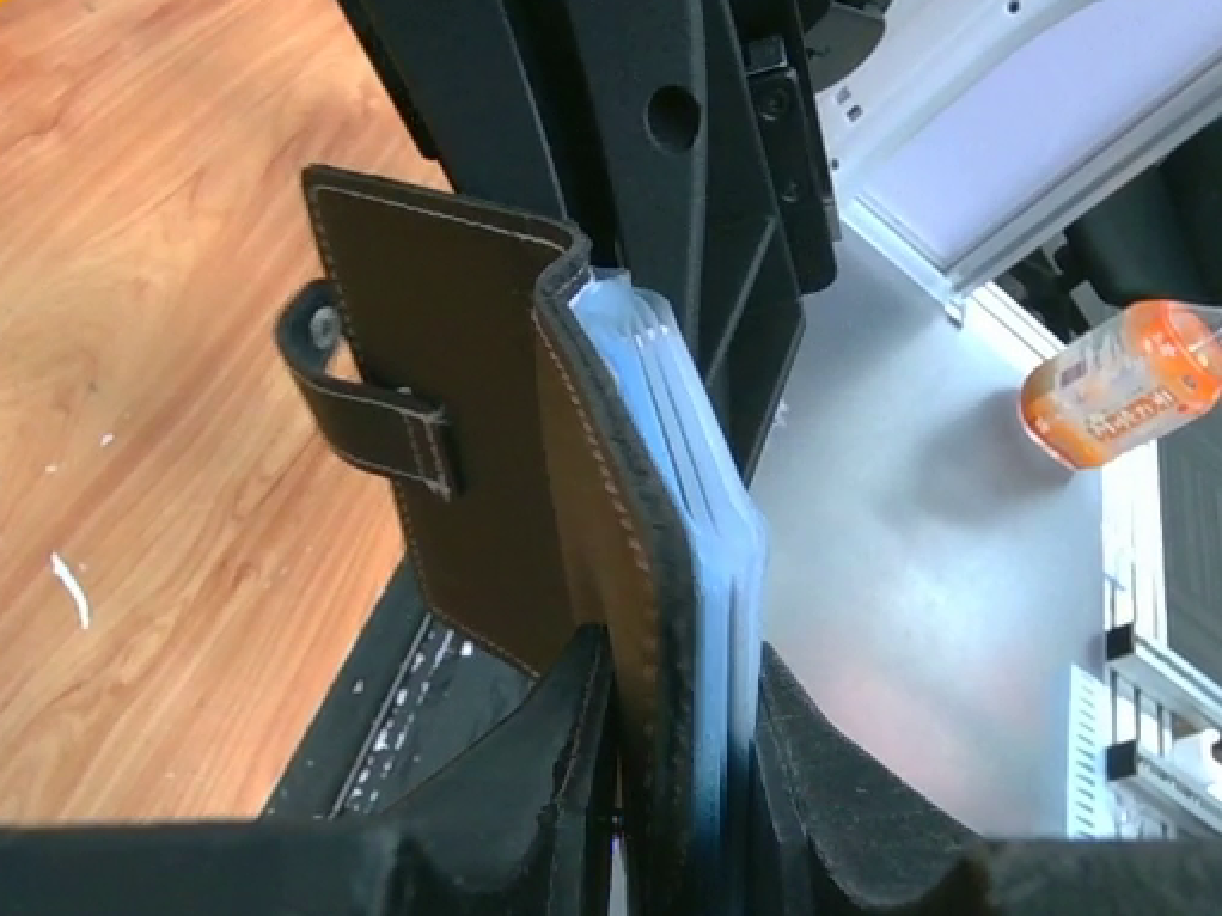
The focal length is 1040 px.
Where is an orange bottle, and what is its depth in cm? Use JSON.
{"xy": [1139, 376], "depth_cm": 82.7}
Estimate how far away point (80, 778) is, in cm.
39.1
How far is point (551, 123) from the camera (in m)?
0.152
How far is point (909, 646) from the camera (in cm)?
70.0
